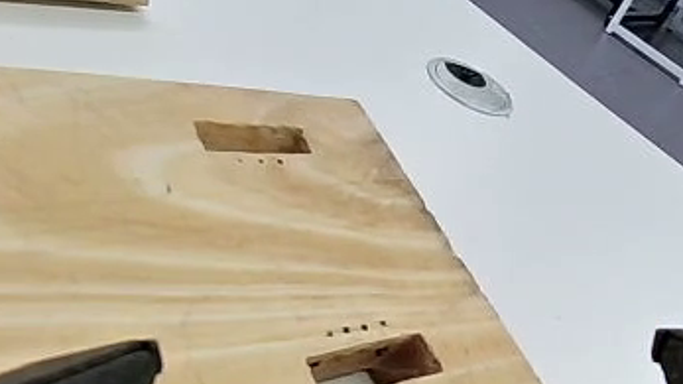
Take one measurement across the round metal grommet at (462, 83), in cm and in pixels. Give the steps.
Actual size ≈ 6.3 cm
Edge pixels: (427, 65), (511, 108)
Size in the image = √((511 - 427)² + (108 - 65)²) = 94 px
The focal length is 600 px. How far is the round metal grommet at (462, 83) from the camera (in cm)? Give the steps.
Depth = focal length × actual size / size in the image = 600 × 6.3 / 94 = 40.2 cm
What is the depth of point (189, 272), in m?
0.168
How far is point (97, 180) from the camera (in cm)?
17.6
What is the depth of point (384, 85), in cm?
35.8
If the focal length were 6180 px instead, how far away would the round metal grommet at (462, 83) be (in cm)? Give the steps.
Depth = focal length × actual size / size in the image = 6180 × 6.3 / 94 = 414.2 cm
